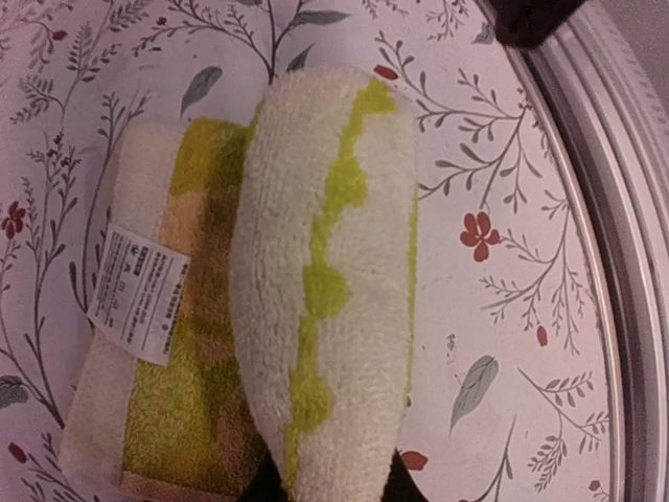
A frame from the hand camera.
Figure out whether point (546, 118) or point (50, 186) is nearer the camera. Answer: point (50, 186)
Looking at this photo, what's the depth of point (422, 355)? Answer in millimetres. Number only. Answer: 114
As seen in the photo, which lies farther from the camera: point (464, 180) or point (386, 303)? Answer: point (464, 180)
At what distance from the camera does point (396, 37) appear? Answer in millimetres. Number only. Answer: 149
Next, the distance between point (50, 186) and point (243, 267). Answer in millimetres. Number only. Answer: 106
Quick one: depth of point (243, 267)? Answer in millimetres. Number only. Answer: 64
